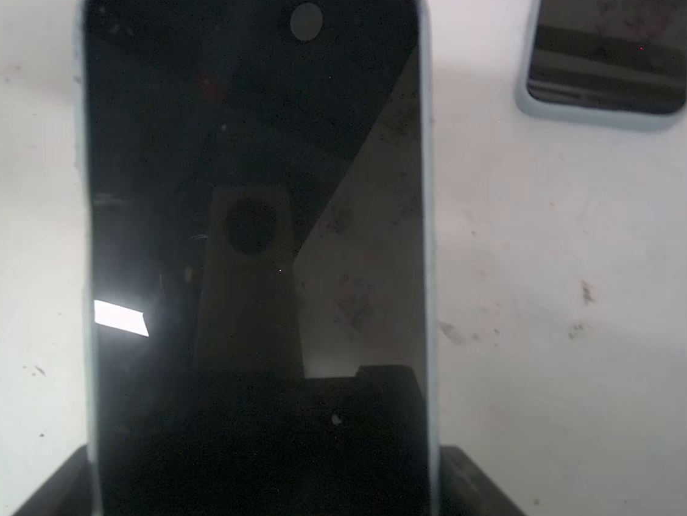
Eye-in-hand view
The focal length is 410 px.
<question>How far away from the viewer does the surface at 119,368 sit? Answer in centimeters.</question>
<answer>7.8 cm</answer>
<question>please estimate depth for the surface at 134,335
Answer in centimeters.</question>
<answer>7.9 cm</answer>
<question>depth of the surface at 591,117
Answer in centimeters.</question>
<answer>23.9 cm</answer>
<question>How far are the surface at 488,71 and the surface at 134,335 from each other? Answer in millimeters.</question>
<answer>253 mm</answer>
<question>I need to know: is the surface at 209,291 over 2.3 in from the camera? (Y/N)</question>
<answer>Y</answer>
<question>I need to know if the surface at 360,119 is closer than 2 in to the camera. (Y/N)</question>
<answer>N</answer>
